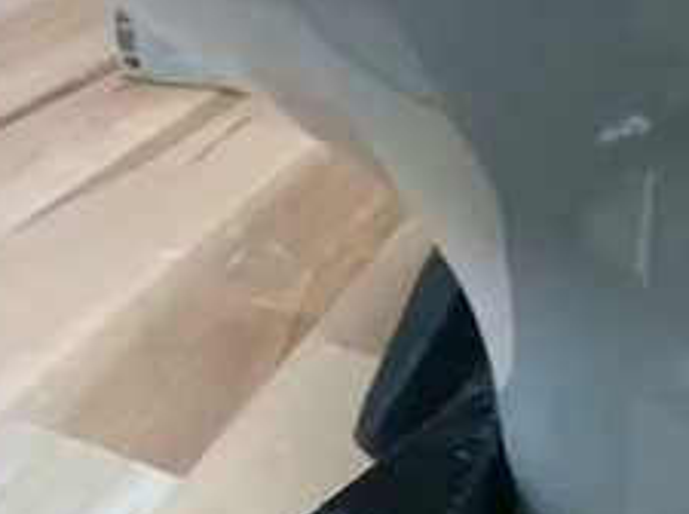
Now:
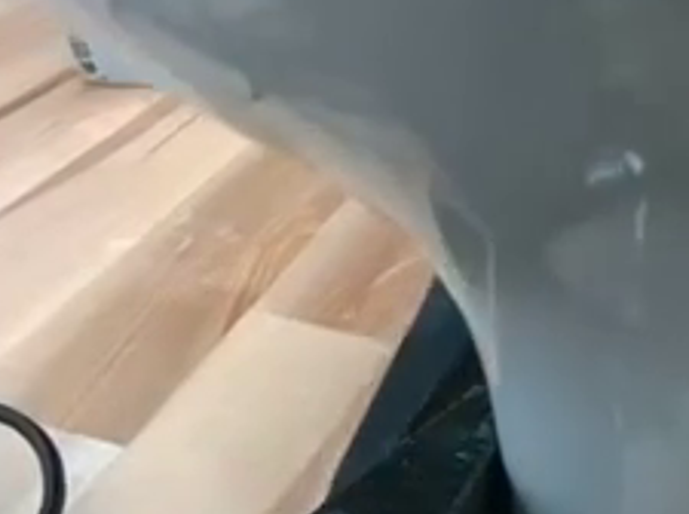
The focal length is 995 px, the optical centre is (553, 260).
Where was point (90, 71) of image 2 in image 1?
[133, 67]
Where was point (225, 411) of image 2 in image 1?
[285, 446]
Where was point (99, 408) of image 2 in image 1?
[153, 435]
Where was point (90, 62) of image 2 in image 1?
[134, 56]
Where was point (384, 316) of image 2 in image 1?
hidden
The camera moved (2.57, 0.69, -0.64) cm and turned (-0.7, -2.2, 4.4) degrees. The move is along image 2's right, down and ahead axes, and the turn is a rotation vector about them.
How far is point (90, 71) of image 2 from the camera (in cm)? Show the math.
Match in image 1: (133, 67)
Lens distortion: small
Without the rotation = (133, 67) rotated by (0.7, 2.2, -4.4) degrees = (163, 88)
Shift in x = 163 - 90 = 73 px
Pixels from centre = 163 - 553 = -390 px
Depth = (focal length · move right - pixels from centre · move ahead) / shift = (995 · 2.57 - (-390) · (-0.64)) / 73 = (2557.15 - 249.6) / 73 = 2307.55 / 73 = 31.6 cm
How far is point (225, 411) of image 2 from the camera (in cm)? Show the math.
Match in image 1: (285, 446)
Lens distortion: small
Without the rotation = (285, 446) rotated by (0.7, 2.2, -4.4) degrees = (340, 450)
Shift in x = 340 - 225 = 115 px
Pixels from centre = 340 - 553 = -213 px
Depth = (focal length · move right - pixels from centre · move ahead) / shift = (995 · 2.57 - (-213) · (-0.64)) / 115 = (2557.15 - 136.32) / 115 = 2420.83 / 115 = 21.1 cm
